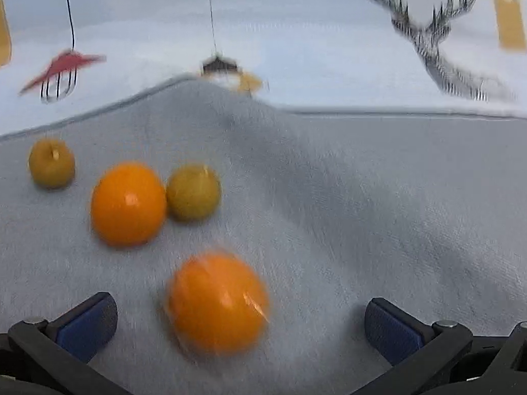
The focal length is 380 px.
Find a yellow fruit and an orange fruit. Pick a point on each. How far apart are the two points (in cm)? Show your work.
Yellow fruit: pixel (193, 188), depth ≈ 16.5 cm
Orange fruit: pixel (127, 207), depth ≈ 15.1 cm
Gap across the image ≈ 2.7 cm
Depth gap = 16.5 - 15.1 = 1.4 cm
Distance = sqrt(gap across the image^2 + depth gap^2) = sqrt(2.7^2 + 1.4^2) = 3.0 cm
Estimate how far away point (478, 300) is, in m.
0.136
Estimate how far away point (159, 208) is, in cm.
15.8
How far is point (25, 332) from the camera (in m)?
0.079
